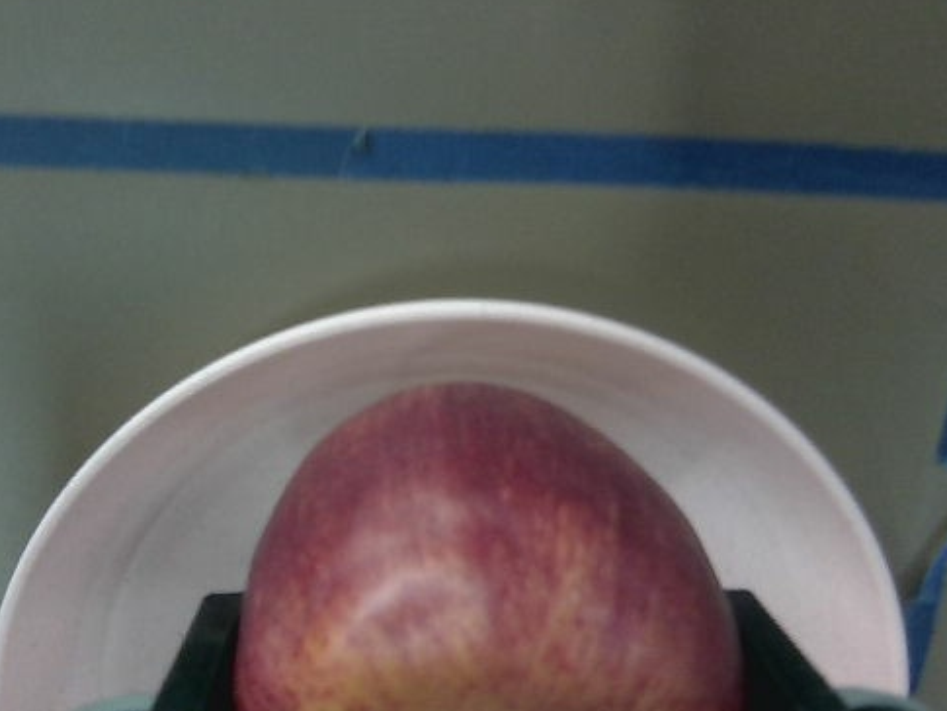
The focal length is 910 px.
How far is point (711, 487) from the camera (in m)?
0.195
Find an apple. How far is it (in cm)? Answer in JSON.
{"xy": [487, 667], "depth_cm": 10.2}
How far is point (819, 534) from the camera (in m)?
0.187
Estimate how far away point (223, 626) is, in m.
0.135
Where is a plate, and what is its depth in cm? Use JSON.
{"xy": [153, 528], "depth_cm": 19.4}
